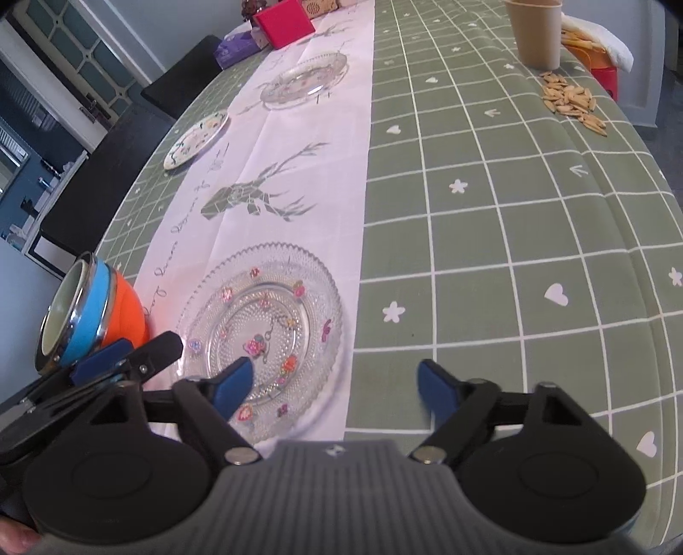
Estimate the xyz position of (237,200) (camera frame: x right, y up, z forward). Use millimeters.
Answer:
(-107, 94, 323)

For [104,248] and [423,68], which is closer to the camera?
[423,68]

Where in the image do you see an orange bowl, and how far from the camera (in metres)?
(128, 311), 0.241 metres

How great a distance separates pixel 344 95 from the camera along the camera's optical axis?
0.353 metres

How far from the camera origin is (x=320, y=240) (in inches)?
9.65

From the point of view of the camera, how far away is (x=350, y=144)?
29.3 cm

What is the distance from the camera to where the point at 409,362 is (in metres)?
0.173

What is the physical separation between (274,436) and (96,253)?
0.517 metres

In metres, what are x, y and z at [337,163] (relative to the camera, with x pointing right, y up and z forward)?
(0.000, 0.116, 0.284)

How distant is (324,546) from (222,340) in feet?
0.711

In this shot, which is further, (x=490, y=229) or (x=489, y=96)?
(x=489, y=96)

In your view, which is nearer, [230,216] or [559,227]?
[559,227]

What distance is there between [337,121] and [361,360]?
0.885ft

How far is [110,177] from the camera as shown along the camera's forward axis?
1.774 feet

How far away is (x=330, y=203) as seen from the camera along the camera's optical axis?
0.856ft

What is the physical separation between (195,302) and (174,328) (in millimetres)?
33

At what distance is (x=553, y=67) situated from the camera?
240 mm

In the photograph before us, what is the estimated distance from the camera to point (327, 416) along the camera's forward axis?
0.576ft
